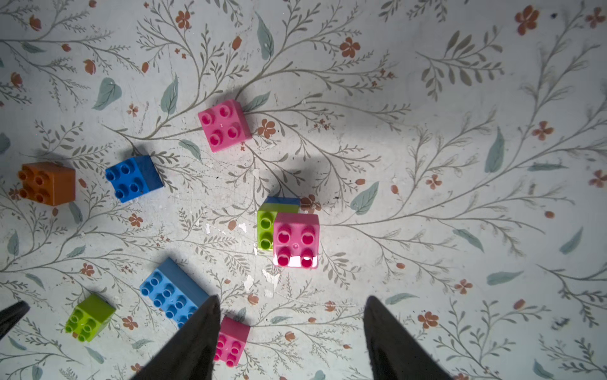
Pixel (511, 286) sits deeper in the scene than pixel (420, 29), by 37 mm.
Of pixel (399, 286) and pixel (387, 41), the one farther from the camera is pixel (399, 286).
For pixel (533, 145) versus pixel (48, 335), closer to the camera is pixel (533, 145).
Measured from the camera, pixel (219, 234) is 215 mm away.
